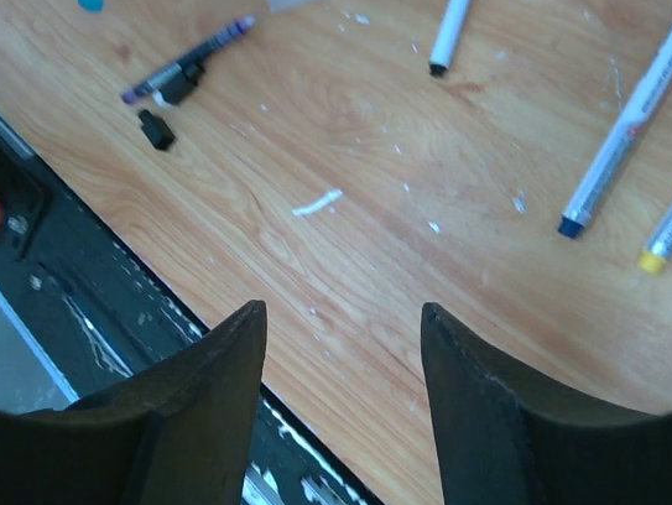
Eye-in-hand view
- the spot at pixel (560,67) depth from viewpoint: 22.0 cm
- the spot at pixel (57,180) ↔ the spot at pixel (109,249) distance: 8.8 cm
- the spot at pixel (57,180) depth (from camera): 39.8 cm
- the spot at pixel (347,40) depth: 27.3 cm
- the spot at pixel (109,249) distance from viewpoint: 36.5 cm
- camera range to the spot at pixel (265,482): 29.4 cm
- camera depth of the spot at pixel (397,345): 25.5 cm
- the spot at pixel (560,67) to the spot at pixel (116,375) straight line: 34.3 cm
